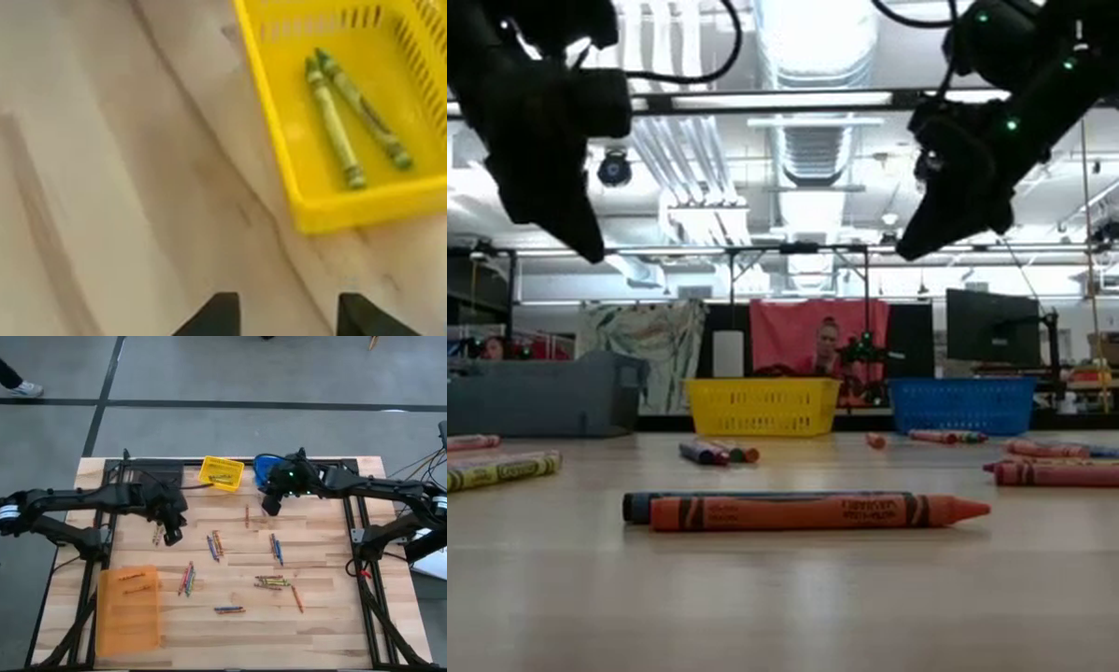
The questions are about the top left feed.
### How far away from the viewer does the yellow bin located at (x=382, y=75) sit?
13.7 inches

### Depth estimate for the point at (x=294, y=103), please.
13.4 inches

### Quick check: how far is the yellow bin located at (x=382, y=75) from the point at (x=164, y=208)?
5.9 inches

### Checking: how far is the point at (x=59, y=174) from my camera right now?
12.6 inches

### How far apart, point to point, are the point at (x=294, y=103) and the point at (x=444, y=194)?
4.2 inches

